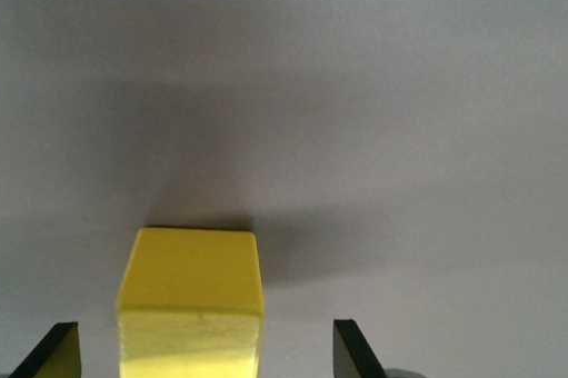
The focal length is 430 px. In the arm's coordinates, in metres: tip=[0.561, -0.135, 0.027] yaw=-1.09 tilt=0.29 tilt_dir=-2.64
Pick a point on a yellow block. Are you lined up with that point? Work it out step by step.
Yellow block: pixel (191, 317)
Spot straight below the gripper: (206, 328)
Gap right in the image ~ -0.004 m
Gap up in the image ~ 0.019 m
Image right, in the arm's axes = (cos(yaw), sin(yaw)) = (cos(-1.09), sin(-1.09)) = (0.462, -0.887)
Image up, in the arm's axes = (-sin(yaw), cos(yaw)) = (0.887, 0.462)
Move = gap right * image right + gap up * image up = -0.004 * (0.462, -0.887) + 0.019 * (0.887, 0.462) = (0.015, 0.012) m
New position = tip + move = (0.561, -0.135) + (0.015, 0.012) = (0.576, -0.123) m
Length of the move = sqrt(0.015**2 + 0.012**2) = 0.019 m
Lined up (within 0.02 m)? 0.019 < 0.02, so yes
